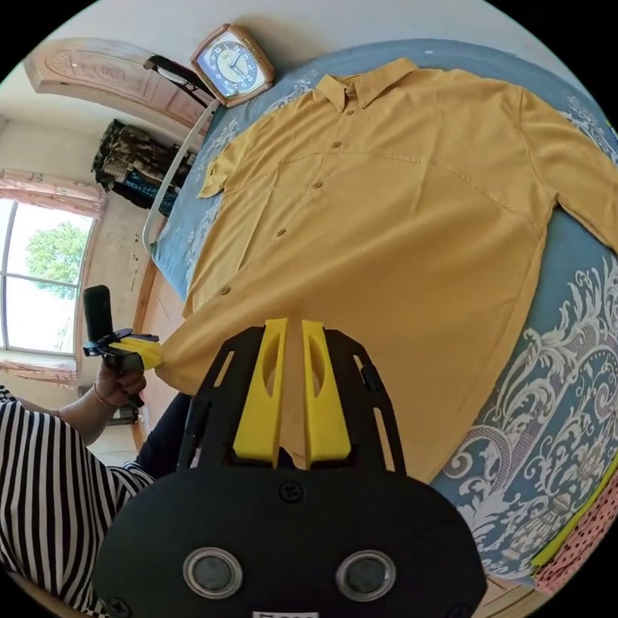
### Give the 3D distance separating pixel [357, 193] and pixel [113, 296]. Use mm. Tell me briefly.
Somewhere around 3536 mm.

### Does pixel [113, 296] appear closer to the camera than pixel [357, 193] in this picture? True or false?
False.

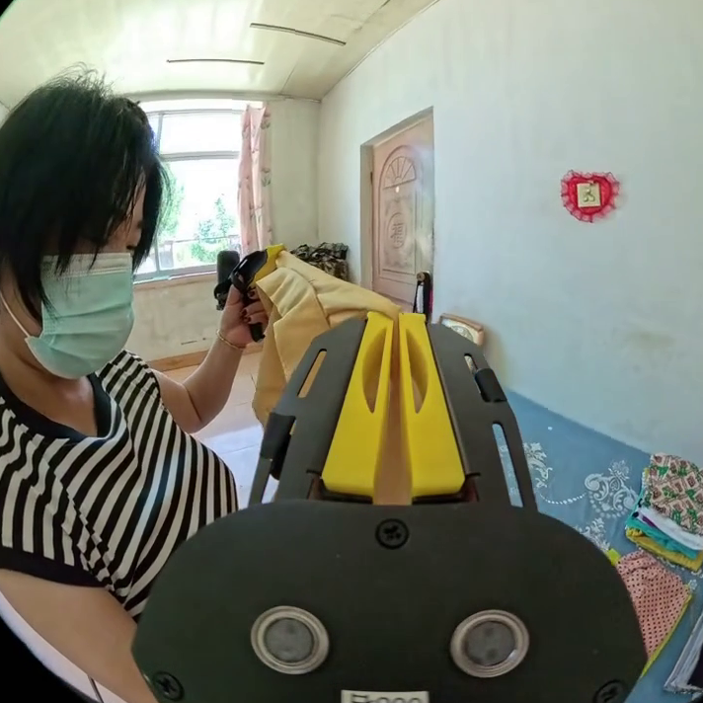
### Give the 3D distance separating pixel [526, 375] and pixel [631, 425]. Use mm. Tell me briefly.
Somewhere around 669 mm.

### Does pixel [276, 151] appear closer to the camera than pixel [519, 269] in this picture? True or false?
False.

